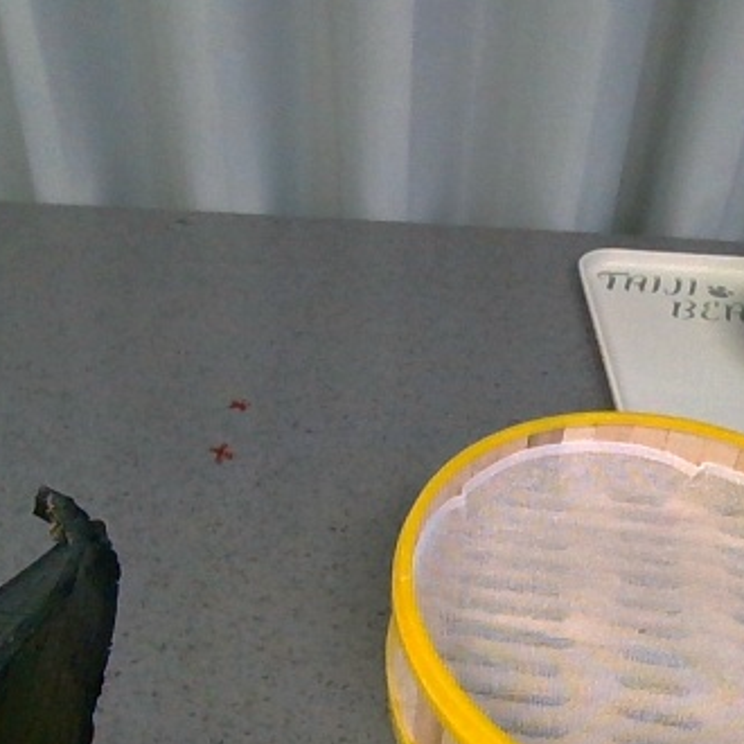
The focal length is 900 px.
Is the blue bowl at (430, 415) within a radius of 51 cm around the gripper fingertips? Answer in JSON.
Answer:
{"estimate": null}
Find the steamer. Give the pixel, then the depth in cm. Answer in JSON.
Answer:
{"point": [652, 645], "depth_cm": 36.9}
